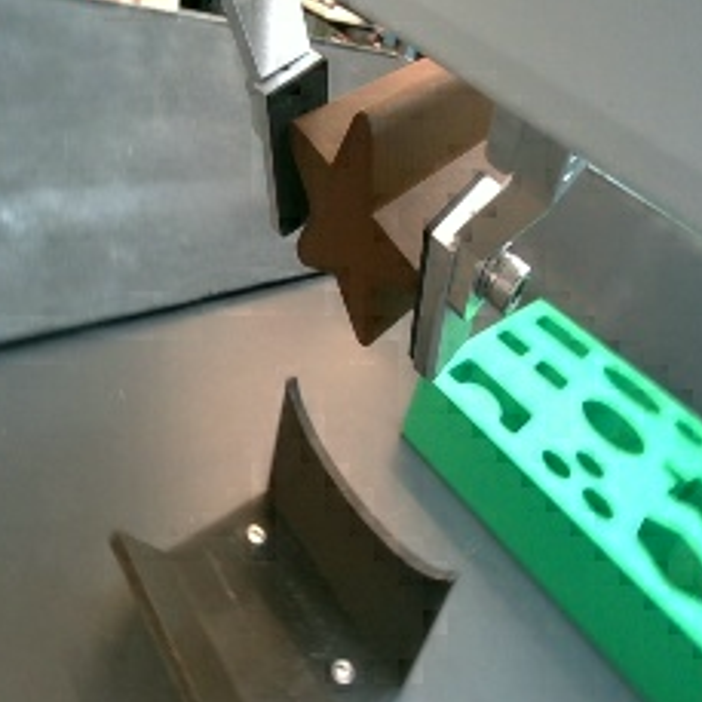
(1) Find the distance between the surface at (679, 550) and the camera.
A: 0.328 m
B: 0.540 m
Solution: A
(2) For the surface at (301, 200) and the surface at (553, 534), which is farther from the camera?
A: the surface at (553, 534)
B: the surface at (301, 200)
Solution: A
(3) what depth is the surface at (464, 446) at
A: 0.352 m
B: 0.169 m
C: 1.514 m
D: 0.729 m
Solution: A
